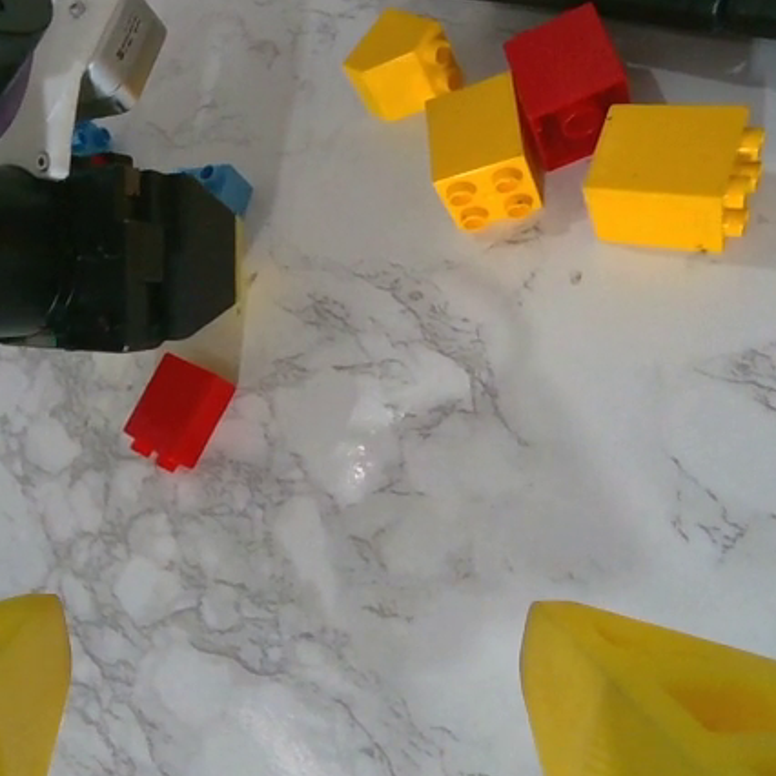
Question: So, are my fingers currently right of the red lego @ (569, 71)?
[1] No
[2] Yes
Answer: 1

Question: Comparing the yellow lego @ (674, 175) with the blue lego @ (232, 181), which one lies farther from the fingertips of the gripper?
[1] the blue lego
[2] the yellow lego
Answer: 1

